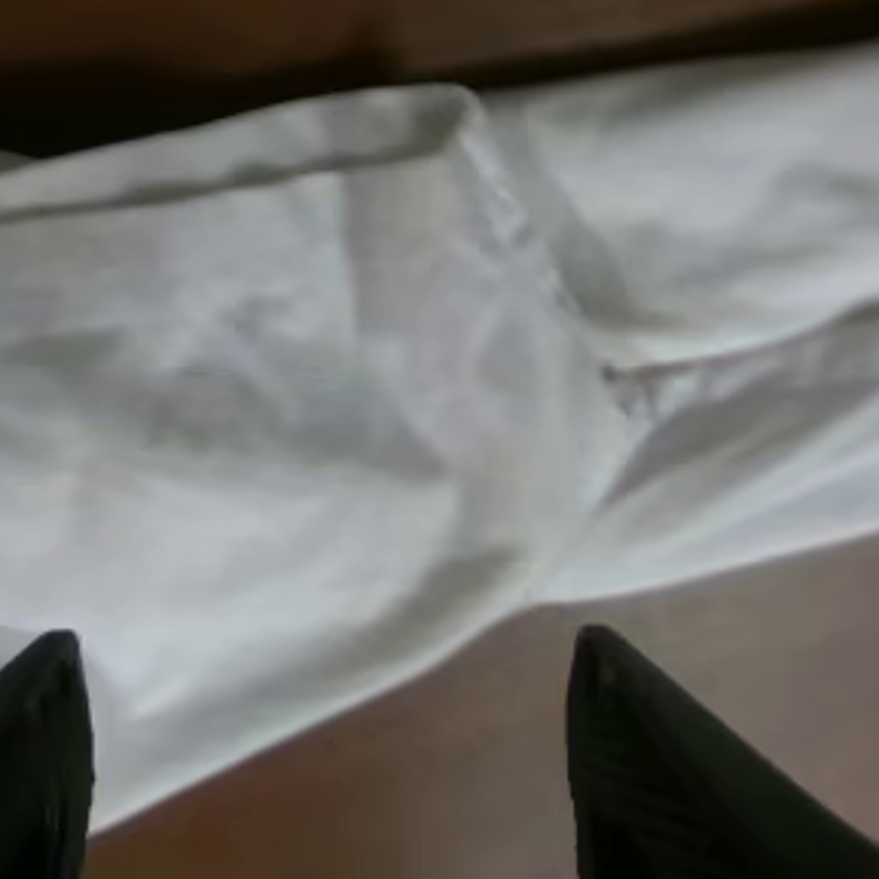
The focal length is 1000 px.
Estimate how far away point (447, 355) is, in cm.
22.0
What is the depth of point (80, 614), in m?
0.203
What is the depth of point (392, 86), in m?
0.209
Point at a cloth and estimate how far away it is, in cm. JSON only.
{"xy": [288, 386], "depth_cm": 20.6}
